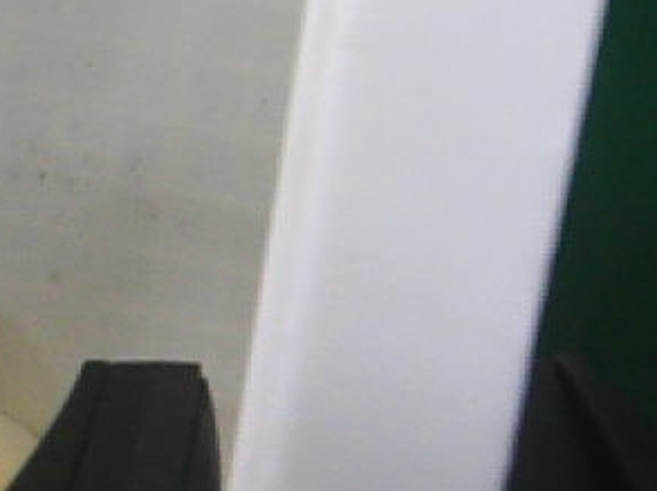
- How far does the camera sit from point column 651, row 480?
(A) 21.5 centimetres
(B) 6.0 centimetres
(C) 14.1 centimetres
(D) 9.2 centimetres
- (D) 9.2 centimetres
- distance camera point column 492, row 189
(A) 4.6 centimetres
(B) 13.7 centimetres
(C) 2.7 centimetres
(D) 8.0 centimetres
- (D) 8.0 centimetres
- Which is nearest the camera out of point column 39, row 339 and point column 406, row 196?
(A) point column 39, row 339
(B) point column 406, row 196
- (B) point column 406, row 196
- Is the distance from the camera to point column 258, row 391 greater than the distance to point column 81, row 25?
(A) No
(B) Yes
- (A) No
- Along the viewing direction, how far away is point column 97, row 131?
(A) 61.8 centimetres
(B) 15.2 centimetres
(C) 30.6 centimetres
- (C) 30.6 centimetres
